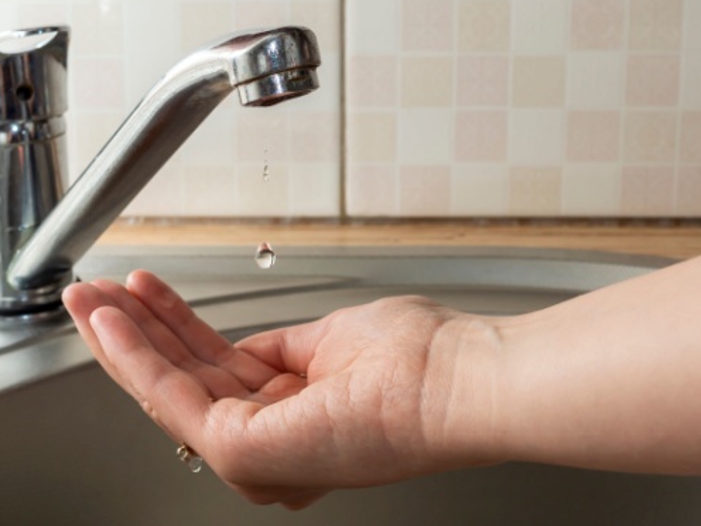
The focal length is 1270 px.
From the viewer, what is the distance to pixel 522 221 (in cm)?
112

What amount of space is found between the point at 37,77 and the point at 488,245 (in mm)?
415

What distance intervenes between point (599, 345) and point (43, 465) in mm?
402

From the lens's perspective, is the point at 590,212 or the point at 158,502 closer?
the point at 158,502

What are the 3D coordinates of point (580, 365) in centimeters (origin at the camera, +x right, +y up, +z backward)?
(10, -5, -56)

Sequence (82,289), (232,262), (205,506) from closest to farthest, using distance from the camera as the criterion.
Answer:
(82,289)
(205,506)
(232,262)

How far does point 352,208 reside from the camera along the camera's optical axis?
1.11 m

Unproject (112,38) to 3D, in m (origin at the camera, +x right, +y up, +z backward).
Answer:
(-0.20, 0.19, -1.08)

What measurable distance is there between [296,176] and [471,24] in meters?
0.20

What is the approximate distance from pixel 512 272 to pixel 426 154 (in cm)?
15

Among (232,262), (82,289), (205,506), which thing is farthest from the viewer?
(232,262)

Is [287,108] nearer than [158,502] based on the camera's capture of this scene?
No

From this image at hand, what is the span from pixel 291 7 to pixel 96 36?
0.17 m

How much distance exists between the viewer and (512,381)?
1.91 ft

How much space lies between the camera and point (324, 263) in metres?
1.02

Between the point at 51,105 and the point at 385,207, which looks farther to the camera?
the point at 385,207

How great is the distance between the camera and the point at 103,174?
0.75 metres

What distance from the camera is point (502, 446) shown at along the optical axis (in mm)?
582

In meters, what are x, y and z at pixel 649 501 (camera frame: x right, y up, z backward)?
(0.20, -0.16, -0.84)

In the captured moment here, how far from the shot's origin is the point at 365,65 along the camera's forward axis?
108 cm

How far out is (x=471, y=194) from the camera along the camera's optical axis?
1.11 m

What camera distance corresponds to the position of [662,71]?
1.08 meters

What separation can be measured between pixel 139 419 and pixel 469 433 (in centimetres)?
32
